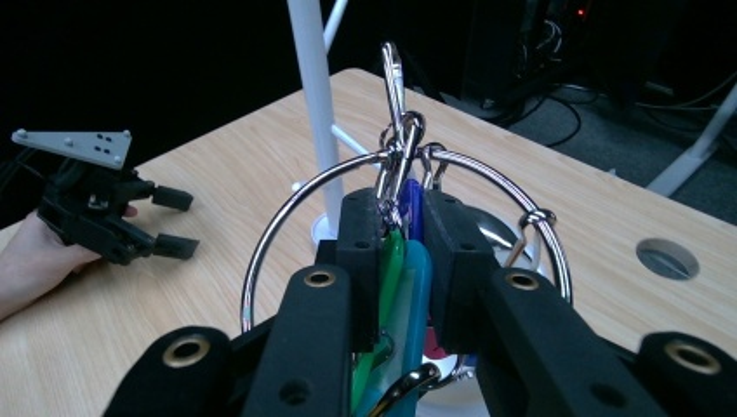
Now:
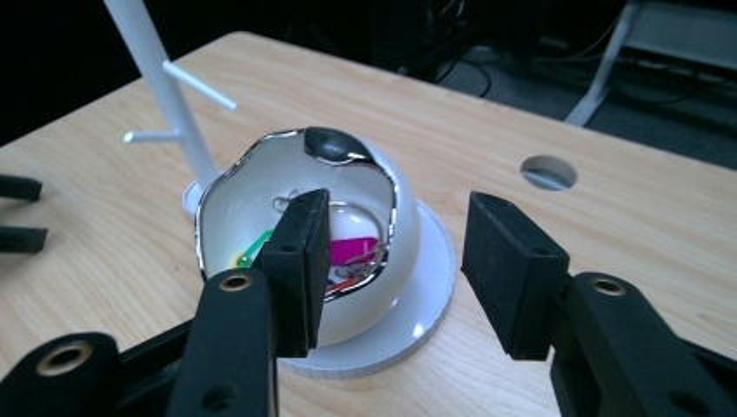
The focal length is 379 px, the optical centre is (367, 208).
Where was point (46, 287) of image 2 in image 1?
[195, 292]
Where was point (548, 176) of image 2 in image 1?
[663, 259]
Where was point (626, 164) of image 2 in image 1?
out of view
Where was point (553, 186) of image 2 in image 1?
[670, 273]
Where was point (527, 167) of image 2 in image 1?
[641, 248]
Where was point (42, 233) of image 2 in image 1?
[195, 244]
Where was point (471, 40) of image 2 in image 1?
[565, 78]
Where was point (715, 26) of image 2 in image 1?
out of view
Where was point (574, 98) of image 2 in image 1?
[674, 149]
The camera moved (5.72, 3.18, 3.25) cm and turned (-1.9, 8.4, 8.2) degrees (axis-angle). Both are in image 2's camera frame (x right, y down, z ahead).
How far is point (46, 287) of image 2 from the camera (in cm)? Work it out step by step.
Match in image 1: (195, 292)
Lens distortion: small
Corrected for the turn = (195, 292) rotated by (1.9, -8.4, -8.2) degrees = (139, 315)
Parallax in x = 139 - 46 = 93 px
Pixels from centre = 139 - 367 = -228 px
Depth = (focal length * move right - pixels from centre * move ahead) / parallax = (379 * 5.72 - (-228) * 3.25) / 93 = (2167.88 - (-741)) / 93 = 2908.88 / 93 = 31.3 cm
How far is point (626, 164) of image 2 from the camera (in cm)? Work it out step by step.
Match in image 1: out of view, so can't triangulate
Depth by eye ≈ 35.5 cm
